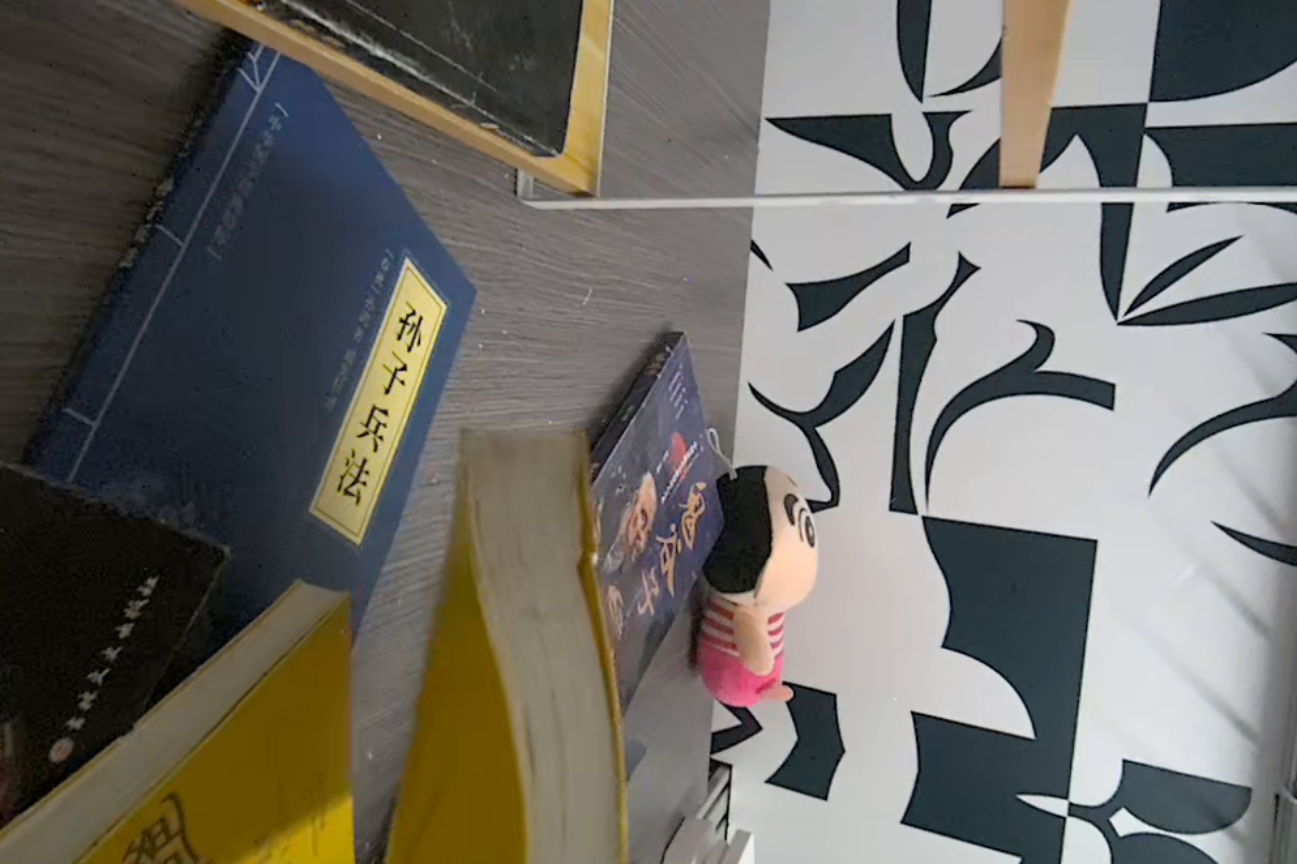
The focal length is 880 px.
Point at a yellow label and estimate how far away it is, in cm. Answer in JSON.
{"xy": [411, 320], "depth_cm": 31.6}
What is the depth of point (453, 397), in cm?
36.7
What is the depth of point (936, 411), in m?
0.766
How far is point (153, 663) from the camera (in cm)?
20.9
